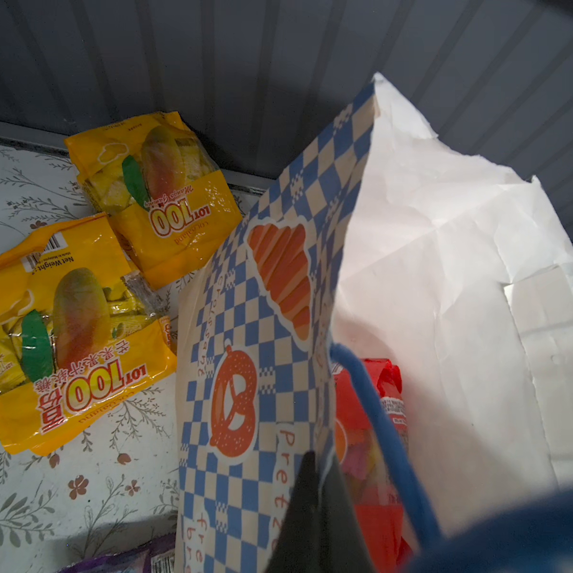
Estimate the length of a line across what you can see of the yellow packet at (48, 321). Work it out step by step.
Real size ≈ 16.1 cm
Edges: (5, 253), (105, 411)
Size in pixels = √((105 − 5)² + (411 − 253)²) = 187 px
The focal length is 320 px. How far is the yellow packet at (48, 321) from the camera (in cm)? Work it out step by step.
Depth = focal length × real size / size in pixels = 320 × 16.1 / 187 = 27.6 cm
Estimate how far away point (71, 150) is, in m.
0.341
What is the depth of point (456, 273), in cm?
24.1
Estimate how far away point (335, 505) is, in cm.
7.2
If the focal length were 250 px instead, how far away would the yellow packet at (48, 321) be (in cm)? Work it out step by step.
Depth = focal length × real size / size in pixels = 250 × 16.1 / 187 = 21.5 cm
